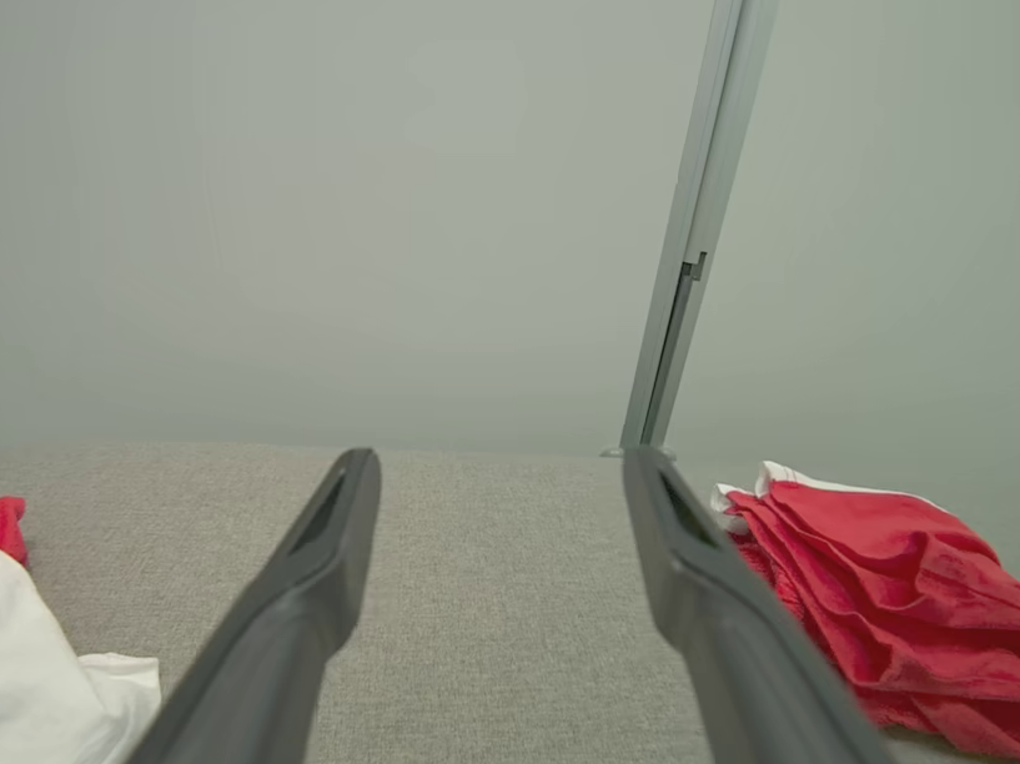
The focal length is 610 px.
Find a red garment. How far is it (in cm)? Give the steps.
Location: (973, 664)
Edges: (891, 724), (1002, 569)
Span in the image = √((1002 − 891)² + (724 − 569)²) = 191 px
True span ≈ 8.0 cm
Distance = focal length × true span / span in the image = 610 × 8.0 / 191 = 25.5 cm
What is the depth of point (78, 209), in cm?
59.2
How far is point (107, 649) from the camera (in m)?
0.250
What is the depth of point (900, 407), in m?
0.846
